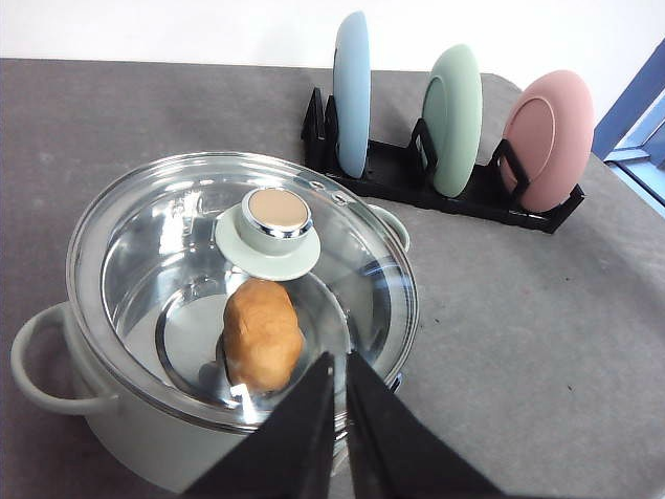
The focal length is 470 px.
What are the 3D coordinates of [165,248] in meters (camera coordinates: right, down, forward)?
(-0.140, 0.000, 0.405)

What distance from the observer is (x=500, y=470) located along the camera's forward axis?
447 millimetres

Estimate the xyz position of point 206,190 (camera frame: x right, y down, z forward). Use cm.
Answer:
(-10.7, -5.0, 40.8)

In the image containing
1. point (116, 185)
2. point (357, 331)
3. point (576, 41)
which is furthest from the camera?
point (576, 41)

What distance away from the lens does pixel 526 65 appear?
1172 millimetres

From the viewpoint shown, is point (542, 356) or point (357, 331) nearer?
point (357, 331)

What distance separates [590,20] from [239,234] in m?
1.204

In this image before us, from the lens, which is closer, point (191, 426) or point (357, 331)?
point (191, 426)

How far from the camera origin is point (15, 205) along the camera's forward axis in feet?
1.607

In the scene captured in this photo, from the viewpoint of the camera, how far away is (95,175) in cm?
54.9

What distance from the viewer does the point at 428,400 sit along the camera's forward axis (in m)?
0.476

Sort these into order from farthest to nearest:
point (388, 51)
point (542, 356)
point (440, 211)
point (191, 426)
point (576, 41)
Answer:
point (576, 41)
point (388, 51)
point (440, 211)
point (542, 356)
point (191, 426)

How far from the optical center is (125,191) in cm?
35.3

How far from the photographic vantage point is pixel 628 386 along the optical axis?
1.883ft

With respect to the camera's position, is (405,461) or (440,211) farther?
(440,211)

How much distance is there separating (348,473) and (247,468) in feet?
1.192

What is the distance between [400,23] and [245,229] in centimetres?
75.2

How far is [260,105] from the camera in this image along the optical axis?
748 millimetres

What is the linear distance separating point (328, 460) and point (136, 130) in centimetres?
60.7

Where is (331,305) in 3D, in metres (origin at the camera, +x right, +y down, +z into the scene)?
(-0.001, 0.054, 0.461)

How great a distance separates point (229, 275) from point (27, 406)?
0.608ft

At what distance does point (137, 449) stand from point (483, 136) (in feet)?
2.640

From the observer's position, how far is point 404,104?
899mm
